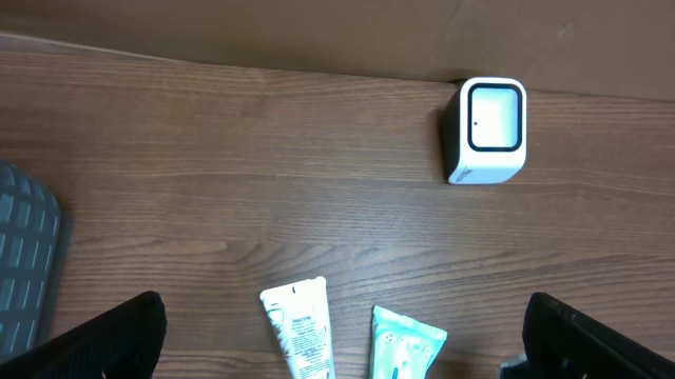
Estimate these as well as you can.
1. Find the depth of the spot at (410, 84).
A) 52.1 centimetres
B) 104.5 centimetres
A
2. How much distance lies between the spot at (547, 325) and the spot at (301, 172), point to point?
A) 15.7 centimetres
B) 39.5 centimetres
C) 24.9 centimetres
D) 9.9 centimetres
B
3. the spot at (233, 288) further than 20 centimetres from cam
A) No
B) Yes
B
